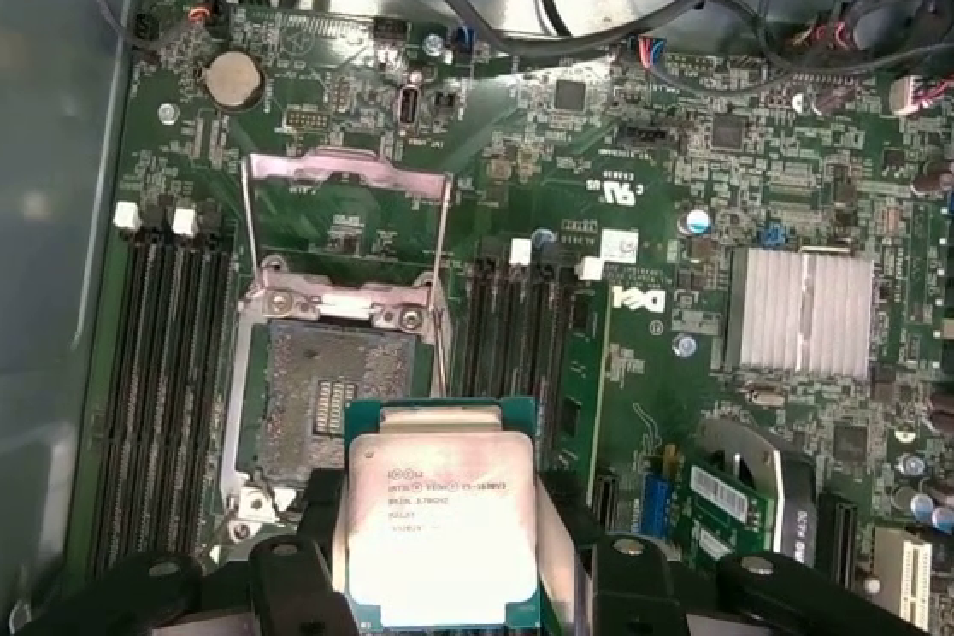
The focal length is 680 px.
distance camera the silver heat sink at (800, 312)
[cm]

That's 23.0 centimeters.

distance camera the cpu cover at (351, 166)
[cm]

That's 24.6 centimeters.

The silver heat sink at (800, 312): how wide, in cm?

It's about 4.9 centimeters across.

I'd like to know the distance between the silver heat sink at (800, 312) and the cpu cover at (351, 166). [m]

Roughly 0.164 meters in a straight line.

